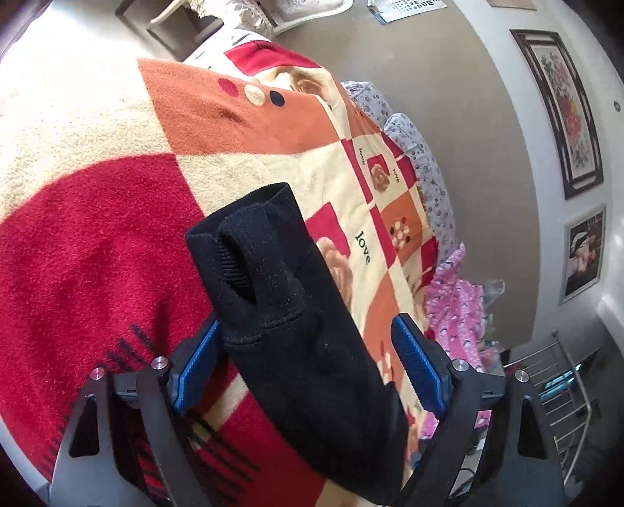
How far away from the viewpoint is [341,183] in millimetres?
381

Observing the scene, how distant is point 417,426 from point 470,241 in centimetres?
132.3

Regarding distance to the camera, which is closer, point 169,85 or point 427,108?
point 169,85

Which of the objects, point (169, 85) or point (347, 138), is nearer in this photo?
point (169, 85)

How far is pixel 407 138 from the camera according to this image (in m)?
0.977

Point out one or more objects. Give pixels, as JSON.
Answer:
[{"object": "blanket", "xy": [89, 242]}]

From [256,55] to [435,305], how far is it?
1.405 meters

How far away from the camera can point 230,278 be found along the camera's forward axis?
0.103 metres

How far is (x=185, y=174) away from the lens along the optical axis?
0.128 m

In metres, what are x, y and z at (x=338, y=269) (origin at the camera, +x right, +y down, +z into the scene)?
(0.039, 0.019, 0.314)

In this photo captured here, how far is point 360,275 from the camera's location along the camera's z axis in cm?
38.0

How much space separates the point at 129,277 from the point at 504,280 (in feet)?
6.807

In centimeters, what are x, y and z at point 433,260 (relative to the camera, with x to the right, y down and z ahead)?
(61.6, 3.1, 107.4)

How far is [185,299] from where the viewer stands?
104 mm

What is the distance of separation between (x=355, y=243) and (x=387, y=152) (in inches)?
26.85

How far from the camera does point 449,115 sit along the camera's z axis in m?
1.080

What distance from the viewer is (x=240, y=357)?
0.338 ft

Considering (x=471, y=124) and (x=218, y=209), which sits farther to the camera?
(x=471, y=124)
